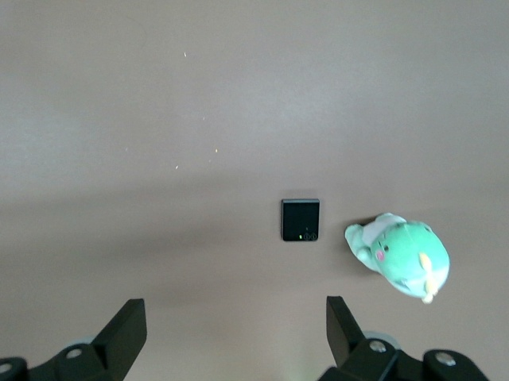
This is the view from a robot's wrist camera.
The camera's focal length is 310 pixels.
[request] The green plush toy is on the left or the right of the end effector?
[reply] Looks like right.
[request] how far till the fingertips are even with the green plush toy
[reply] Looks like 272 millimetres.
